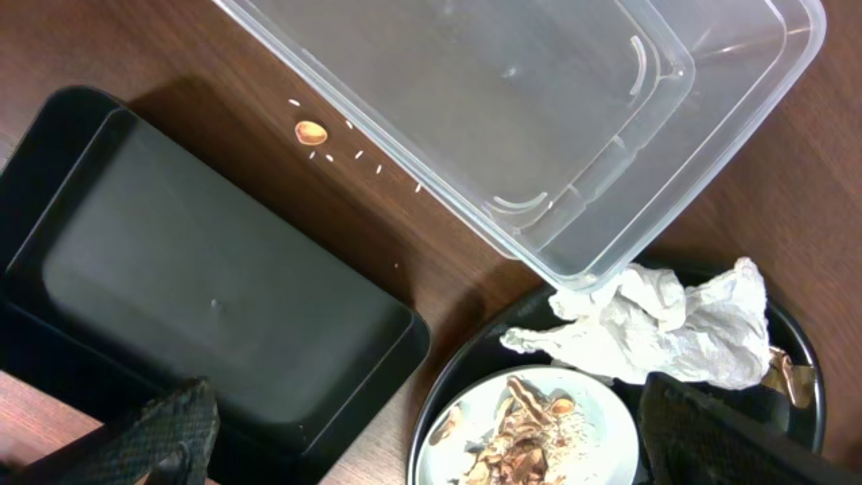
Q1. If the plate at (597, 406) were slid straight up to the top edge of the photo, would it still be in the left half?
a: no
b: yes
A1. a

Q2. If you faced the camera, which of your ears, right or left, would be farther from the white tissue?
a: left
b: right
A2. b

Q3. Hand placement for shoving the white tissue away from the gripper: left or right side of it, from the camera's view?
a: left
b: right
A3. a

